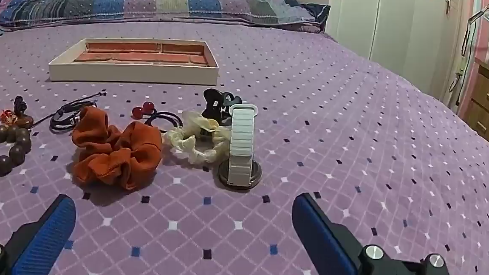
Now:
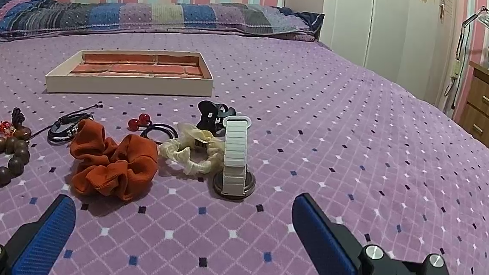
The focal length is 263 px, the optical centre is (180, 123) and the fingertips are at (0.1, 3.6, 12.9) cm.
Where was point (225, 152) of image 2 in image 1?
[231, 141]
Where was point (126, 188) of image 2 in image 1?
[129, 176]
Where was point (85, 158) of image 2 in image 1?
[88, 146]
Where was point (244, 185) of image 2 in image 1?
[251, 175]
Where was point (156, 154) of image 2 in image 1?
[160, 142]
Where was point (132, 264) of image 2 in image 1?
[134, 255]
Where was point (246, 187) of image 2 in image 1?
[252, 177]
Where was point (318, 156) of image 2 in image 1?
[324, 147]
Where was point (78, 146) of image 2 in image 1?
[80, 134]
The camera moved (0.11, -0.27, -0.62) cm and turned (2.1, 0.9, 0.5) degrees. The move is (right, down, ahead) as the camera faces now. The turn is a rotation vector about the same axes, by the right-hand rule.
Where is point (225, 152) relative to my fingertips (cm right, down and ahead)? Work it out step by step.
Same point in image 1: (231, 141)
Lens distortion: small
Without the rotation = (231, 141) rotated by (-2.1, -0.9, -0.5) degrees = (227, 150)
Shift in x = 227 − 225 = 2 px, too small to triangulate
Depth ≈ 23.9 cm
Right of the camera = (x − centre x) × depth ÷ focal length = (225 − 180) × 23.9 ÷ 263 = 4.1 cm
Down from the camera = (y − centre y) × depth ÷ focal length = (152 − 123) × 23.9 ÷ 263 = 2.6 cm
Offset = (right, down, depth) − fingertips = (4.1, 2.6, 23.9) − (0.1, 3.6, 12.9) = (4.0, -1.0, 11.0) cm
Is that point where the fingertips would close? no
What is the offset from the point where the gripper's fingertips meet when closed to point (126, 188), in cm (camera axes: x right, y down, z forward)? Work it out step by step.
Same point in image 1: (129, 176)
Lens distortion: small
Without the rotation = (129, 176) rotated by (-2.1, -0.9, -0.5) degrees = (125, 187)
Shift in x = 125 − 126 = -1 px, too small to triangulate
Depth ≈ 22.6 cm
Right of the camera ≈ -4.9 cm
Down from the camera ≈ 5.8 cm
Offset = (right, down, depth) − fingertips = (-4.9, 5.8, 22.6) − (0.1, 3.6, 12.9) = (-5.0, 2.2, 9.7) cm
Is that point where the fingertips would close? no
